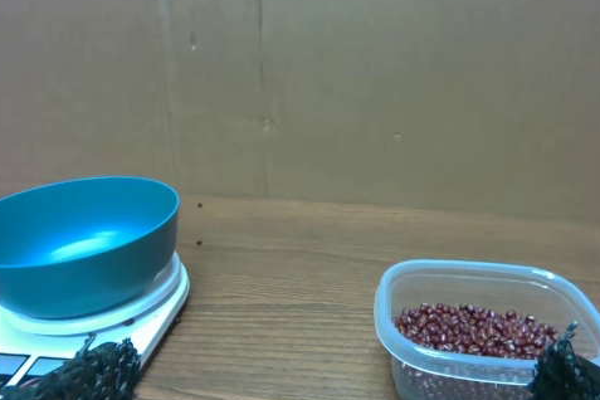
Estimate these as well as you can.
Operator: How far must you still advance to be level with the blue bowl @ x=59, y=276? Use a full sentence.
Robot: The gripper's remaining advance to be level with the blue bowl @ x=59, y=276 is 0.164 meters.
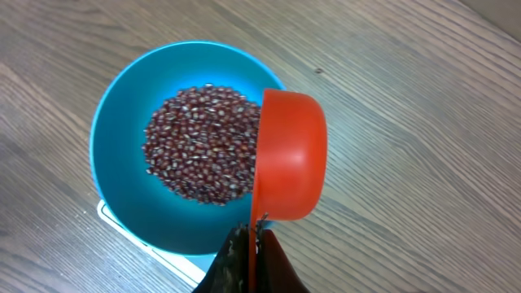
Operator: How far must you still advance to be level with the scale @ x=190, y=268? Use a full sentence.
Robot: The gripper's remaining advance to be level with the scale @ x=190, y=268 is 0.134 meters.
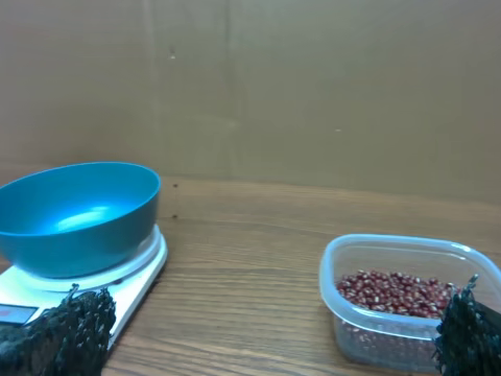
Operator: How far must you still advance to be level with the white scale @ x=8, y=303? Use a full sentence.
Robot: The gripper's remaining advance to be level with the white scale @ x=8, y=303 is 0.167 meters.
